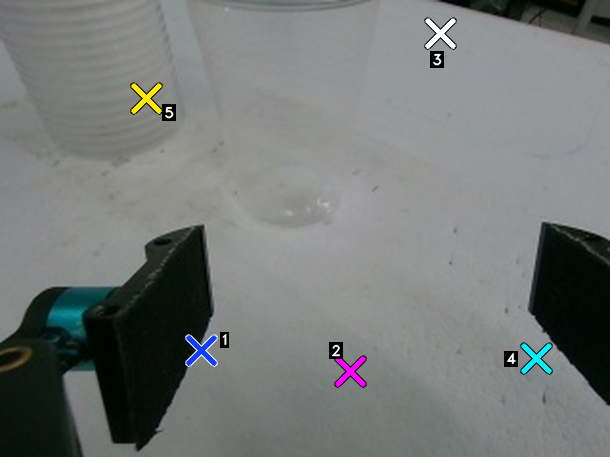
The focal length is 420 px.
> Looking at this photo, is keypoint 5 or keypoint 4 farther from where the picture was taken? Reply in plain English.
That would be keypoint 5.
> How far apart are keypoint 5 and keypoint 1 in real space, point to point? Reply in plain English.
Somewhere around 130 mm.
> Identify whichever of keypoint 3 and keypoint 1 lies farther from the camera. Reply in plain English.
Probably keypoint 3.
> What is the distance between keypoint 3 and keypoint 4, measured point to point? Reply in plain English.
It's about 290 mm.
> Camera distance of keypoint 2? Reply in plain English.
Approximately 136 mm.
